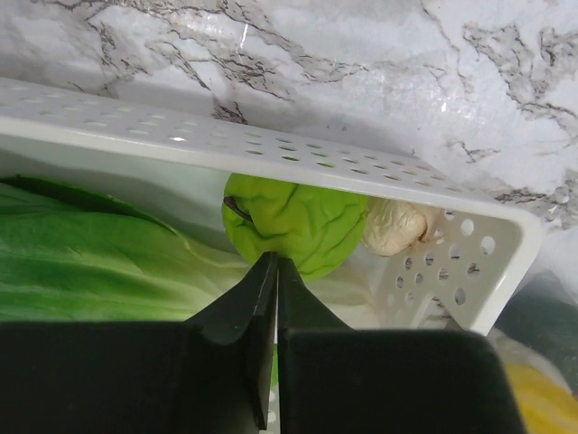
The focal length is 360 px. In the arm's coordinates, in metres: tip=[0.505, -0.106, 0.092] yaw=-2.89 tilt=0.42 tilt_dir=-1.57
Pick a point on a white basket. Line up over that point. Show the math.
White basket: pixel (472, 268)
Going straight down, the gripper lands at: (267, 198)
Offset right in the image ≈ 0.089 m
Offset up in the image ≈ -0.007 m
Image right, in the arm's axes = (cos(yaw), sin(yaw)) = (cos(-2.89), sin(-2.89)) = (-0.969, -0.249)
Image up, in the arm's axes = (-sin(yaw), cos(yaw)) = (0.249, -0.969)
Move = offset right × image right + offset up × image up = 0.089 × (-0.969, -0.249) + (-0.007) × (0.249, -0.969) = (-0.088, -0.015) m
Target = tip + move = (0.505, -0.106) + (-0.088, -0.015) = (0.417, -0.121) m
Length of the move = √((-0.088)² + (-0.015)²) = 0.089 m
Lined up to begin with (within 0.02 m)? 0.089 ≥ 0.02, so no
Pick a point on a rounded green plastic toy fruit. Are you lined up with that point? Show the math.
Rounded green plastic toy fruit: pixel (308, 223)
Going straight down, the gripper lands at: (267, 198)
Offset right in the image ≈ 0.014 m
Offset up in the image ≈ 0.017 m (measured in the arm's xy plane; from this camera angle, the point appears below the landing spot)
Image right, in the arm's axes = (cos(yaw), sin(yaw)) = (cos(-2.89), sin(-2.89)) = (-0.969, -0.249)
Image up, in the arm's axes = (-sin(yaw), cos(yaw)) = (0.249, -0.969)
Move = offset right × image right + offset up × image up = 0.014 × (-0.969, -0.249) + 0.017 × (0.249, -0.969) = (-0.009, -0.020) m
Target = tip + move = (0.505, -0.106) + (-0.009, -0.020) = (0.496, -0.126) m
Length of the move = √((-0.009)² + (-0.020)²) = 0.022 m
Lined up (within 0.02 m)? 0.022 ≥ 0.02, so no
